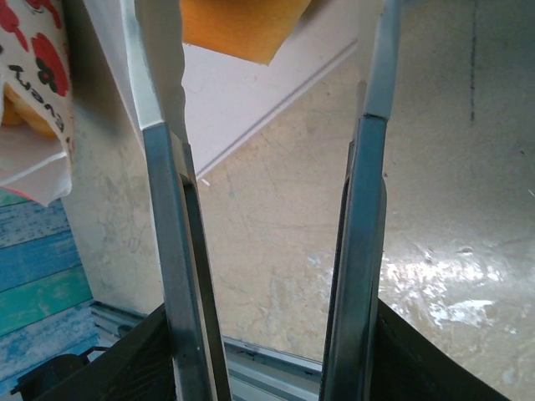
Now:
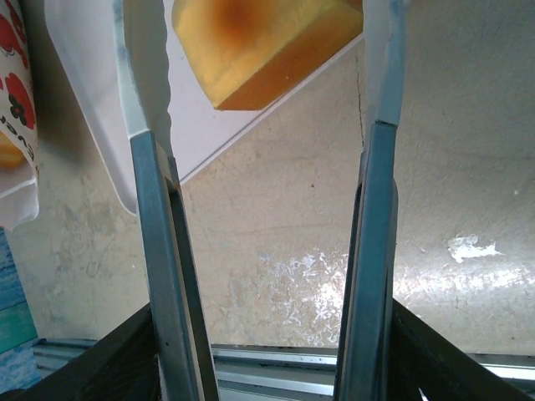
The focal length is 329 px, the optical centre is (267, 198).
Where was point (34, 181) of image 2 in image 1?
[65, 154]
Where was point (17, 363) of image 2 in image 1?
[77, 320]
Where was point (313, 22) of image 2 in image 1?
out of view
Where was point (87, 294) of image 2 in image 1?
[130, 268]
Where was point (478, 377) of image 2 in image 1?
on the gripper
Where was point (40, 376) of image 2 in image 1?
[97, 333]
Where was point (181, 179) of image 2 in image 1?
[217, 157]
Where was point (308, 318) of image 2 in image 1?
hidden
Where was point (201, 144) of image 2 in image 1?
[240, 113]
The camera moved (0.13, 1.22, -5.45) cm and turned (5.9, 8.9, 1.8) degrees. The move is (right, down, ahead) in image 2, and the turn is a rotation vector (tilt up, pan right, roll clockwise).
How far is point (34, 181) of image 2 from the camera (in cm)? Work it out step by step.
Same point in image 1: (65, 154)
Lens distortion: small
Corrected for the turn = (65, 154) rotated by (-5.9, -8.9, -1.8) degrees = (-12, 193)
Parallax in x = -12 - 34 = -46 px
Pixels from centre = -12 - 267 = -279 px
Depth = (focal length × move right - pixels from centre × move ahead) / parallax = (329 × 0.13 - (-279) × (-5.45)) / (-46) = (42.77 - 1520.55) / (-46) = -1477.78 / (-46) = 32.1 cm
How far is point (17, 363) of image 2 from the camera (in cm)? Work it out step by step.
Same point in image 1: (77, 320)
Lens distortion: small
Corrected for the turn = (77, 320) rotated by (-5.9, -8.9, -1.8) degrees = (-5, 385)
Parallax in x = -5 - 17 = -22 px
Pixels from centre = -5 - 267 = -272 px
Depth = (focal length × move right - pixels from centre × move ahead) / parallax = (329 × 0.13 - (-272) × (-5.45)) / (-22) = (42.77 - 1482.4) / (-22) = -1439.63 / (-22) = 65.4 cm
